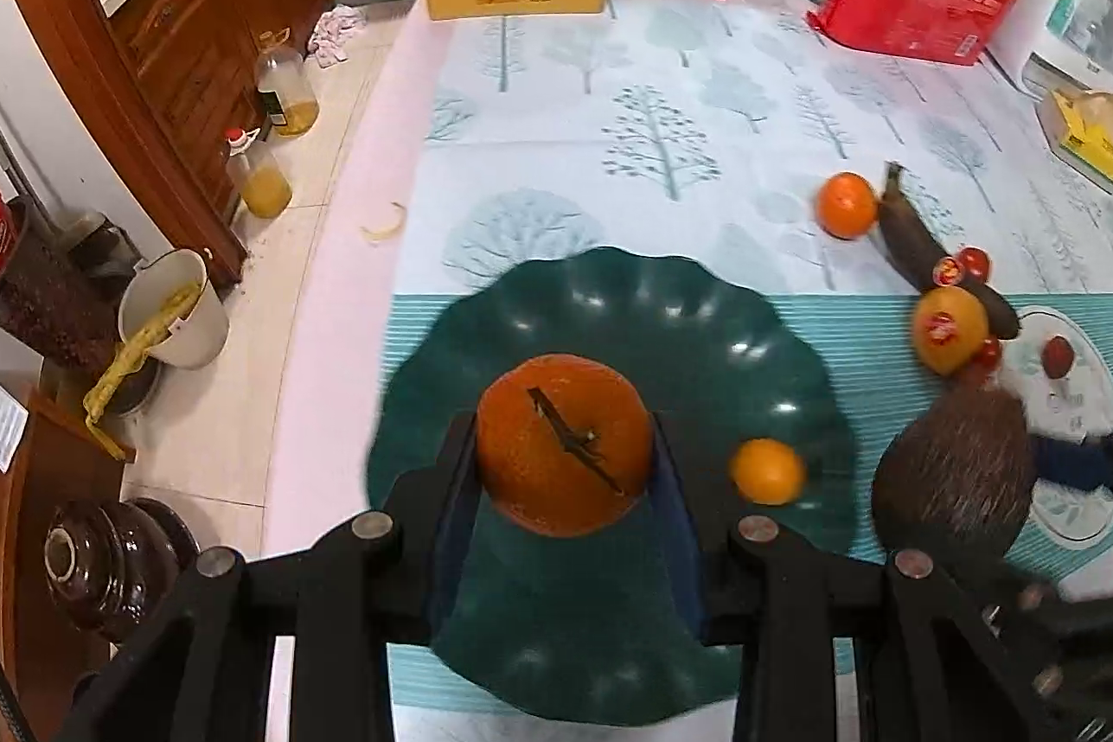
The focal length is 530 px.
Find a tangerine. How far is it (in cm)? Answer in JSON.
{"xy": [552, 489], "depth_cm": 9.7}
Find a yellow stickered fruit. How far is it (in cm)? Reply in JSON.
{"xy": [950, 317], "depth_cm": 25.4}
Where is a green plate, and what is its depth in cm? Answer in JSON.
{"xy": [571, 630], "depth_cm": 20.5}
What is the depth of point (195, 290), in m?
1.03
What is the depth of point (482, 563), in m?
0.22
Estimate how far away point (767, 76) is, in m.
0.44
